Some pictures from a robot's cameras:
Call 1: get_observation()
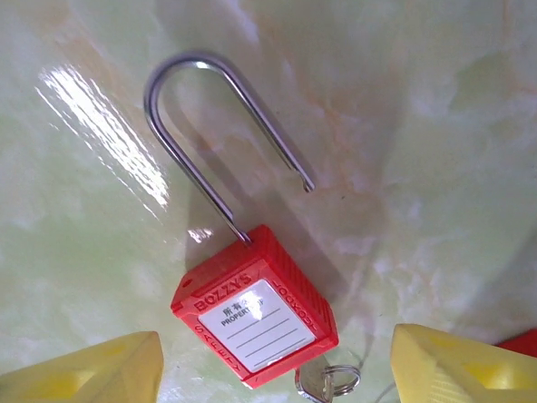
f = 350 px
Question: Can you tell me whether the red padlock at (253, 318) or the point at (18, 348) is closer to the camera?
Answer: red padlock at (253, 318)

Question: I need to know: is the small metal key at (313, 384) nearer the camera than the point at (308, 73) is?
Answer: No

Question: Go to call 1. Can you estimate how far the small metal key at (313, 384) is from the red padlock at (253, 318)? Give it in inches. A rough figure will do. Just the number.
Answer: 2

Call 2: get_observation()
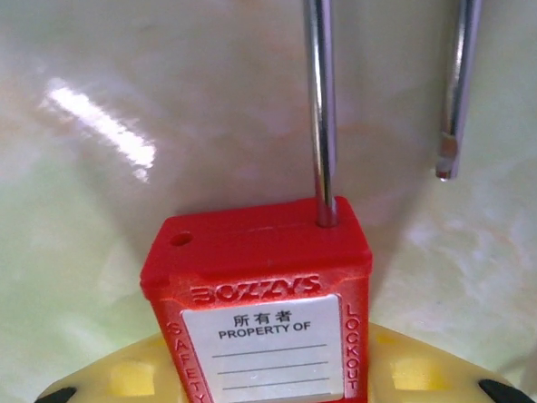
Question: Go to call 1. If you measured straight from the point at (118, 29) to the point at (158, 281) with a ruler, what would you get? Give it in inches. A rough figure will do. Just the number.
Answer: 3

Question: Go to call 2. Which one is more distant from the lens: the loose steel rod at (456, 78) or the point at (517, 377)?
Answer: point at (517, 377)

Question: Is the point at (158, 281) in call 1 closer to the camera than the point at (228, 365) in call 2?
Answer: No

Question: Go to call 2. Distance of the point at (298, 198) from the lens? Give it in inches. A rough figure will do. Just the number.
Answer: 3

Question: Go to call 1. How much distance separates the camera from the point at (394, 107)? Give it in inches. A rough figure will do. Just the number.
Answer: 4

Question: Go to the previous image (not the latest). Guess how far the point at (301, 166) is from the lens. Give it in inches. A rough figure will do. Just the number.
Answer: 5

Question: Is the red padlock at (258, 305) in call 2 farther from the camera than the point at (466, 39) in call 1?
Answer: No

